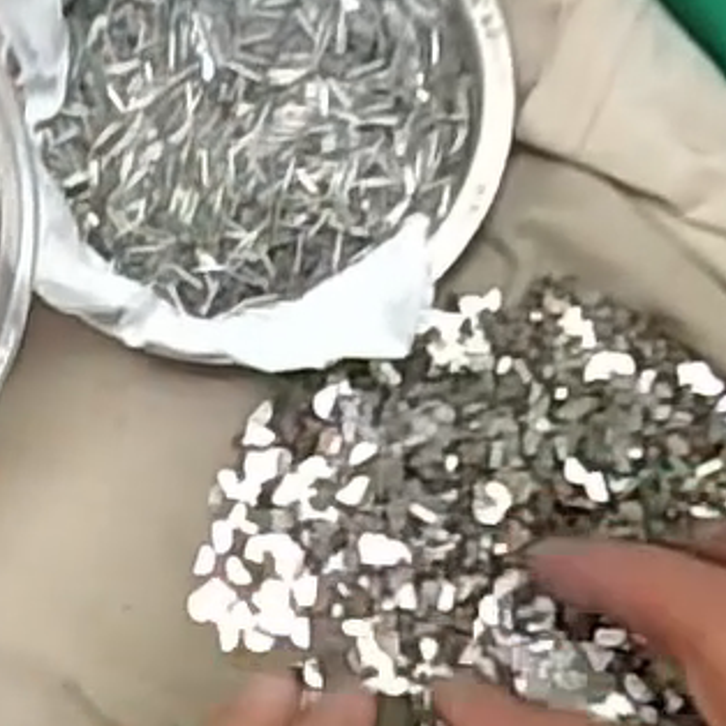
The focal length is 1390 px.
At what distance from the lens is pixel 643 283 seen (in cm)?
32.4

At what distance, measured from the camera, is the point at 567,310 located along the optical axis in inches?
12.81

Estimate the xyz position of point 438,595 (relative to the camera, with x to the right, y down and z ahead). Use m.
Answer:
(0.017, 0.052, 0.313)

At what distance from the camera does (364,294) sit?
12.14 inches

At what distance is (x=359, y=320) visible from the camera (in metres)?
0.305

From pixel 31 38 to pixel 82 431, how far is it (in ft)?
0.302

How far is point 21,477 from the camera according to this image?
1.049ft

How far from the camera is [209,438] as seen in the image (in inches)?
12.63

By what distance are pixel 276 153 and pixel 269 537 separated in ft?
0.305

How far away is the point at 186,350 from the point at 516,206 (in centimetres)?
8.6

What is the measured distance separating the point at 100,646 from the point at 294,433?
66mm

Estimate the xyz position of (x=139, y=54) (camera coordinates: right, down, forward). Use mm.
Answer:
(-55, -76, 335)

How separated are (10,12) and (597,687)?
0.200 metres

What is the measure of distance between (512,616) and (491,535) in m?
0.019

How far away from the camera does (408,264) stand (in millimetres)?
311

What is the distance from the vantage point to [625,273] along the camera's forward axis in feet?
1.065

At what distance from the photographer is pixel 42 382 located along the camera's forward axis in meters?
0.321

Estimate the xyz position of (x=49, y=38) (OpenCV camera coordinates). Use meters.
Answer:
(-0.073, -0.076, 0.318)
